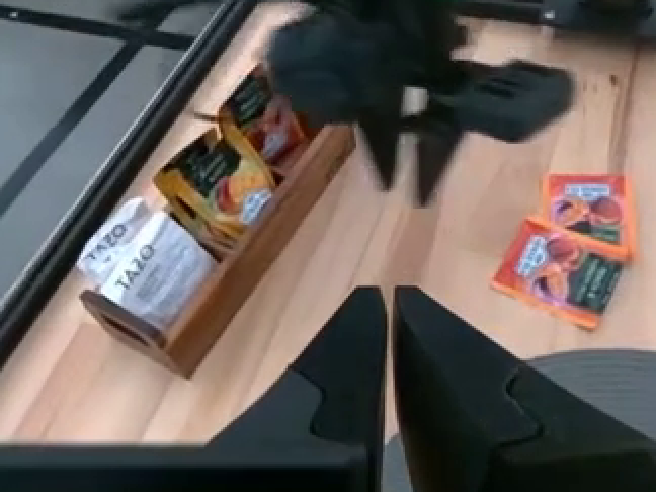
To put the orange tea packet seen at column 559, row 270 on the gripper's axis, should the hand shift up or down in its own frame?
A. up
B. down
B
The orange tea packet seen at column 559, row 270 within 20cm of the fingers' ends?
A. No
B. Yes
A
